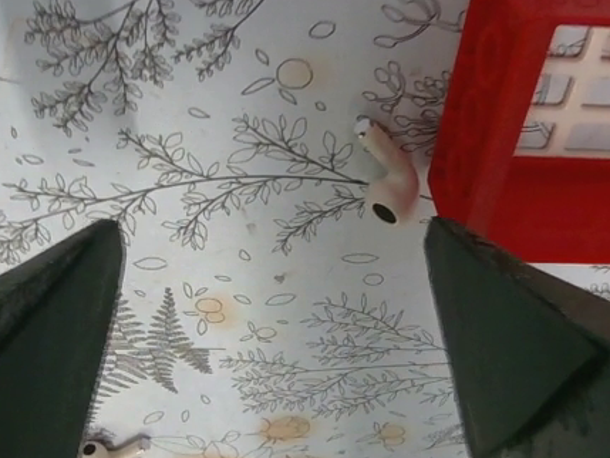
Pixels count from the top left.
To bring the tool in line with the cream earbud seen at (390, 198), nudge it right.
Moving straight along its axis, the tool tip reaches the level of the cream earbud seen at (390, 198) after 1.7 centimeters.
